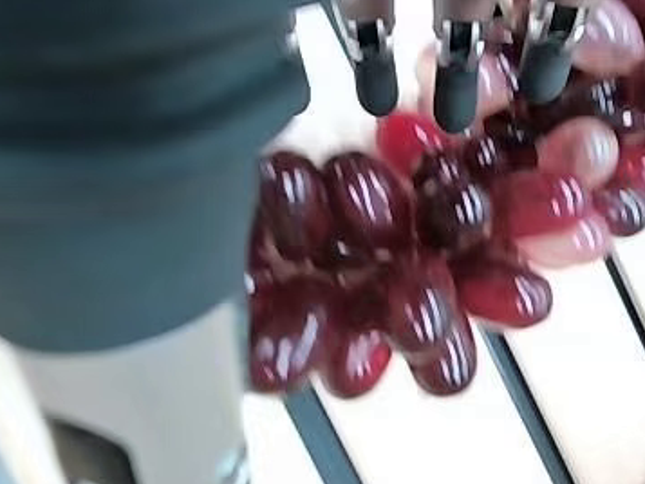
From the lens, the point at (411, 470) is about 0.19 m away.
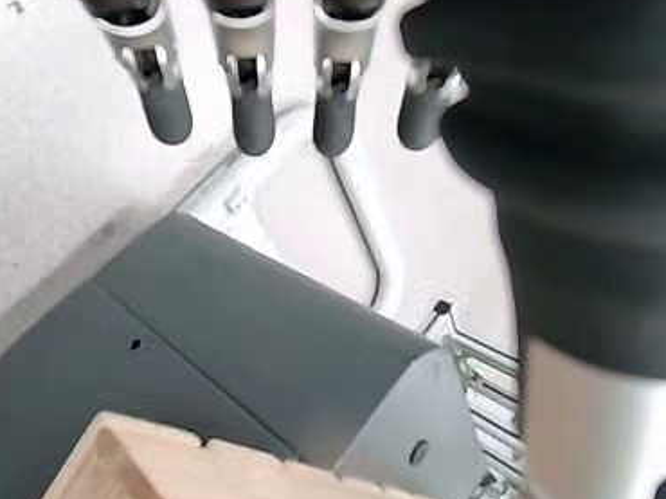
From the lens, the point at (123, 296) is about 0.51 m away.
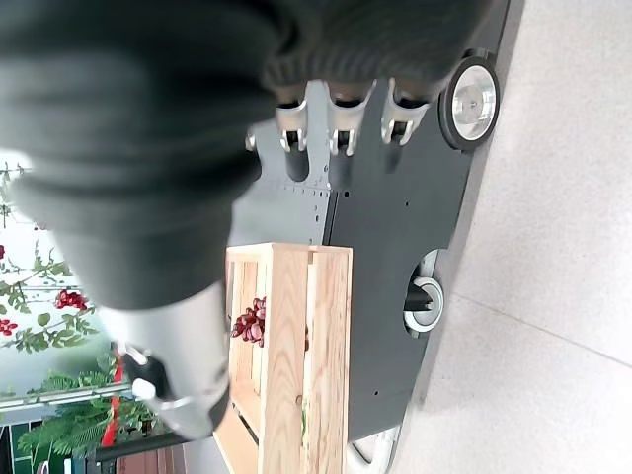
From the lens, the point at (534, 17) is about 0.67 m away.
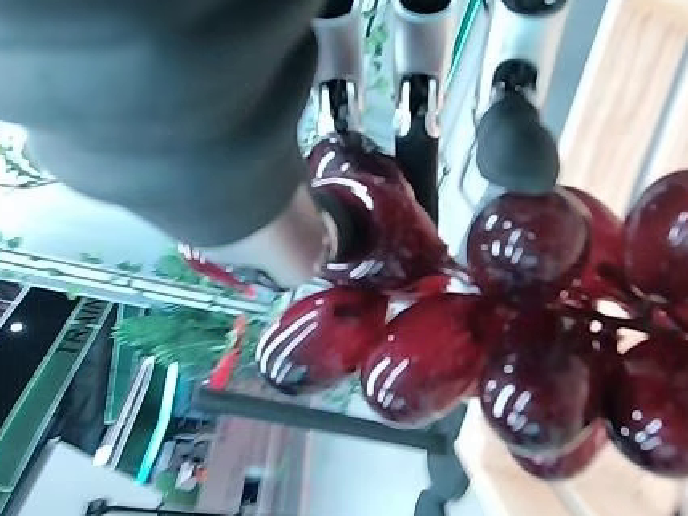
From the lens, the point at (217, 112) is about 0.06 m away.
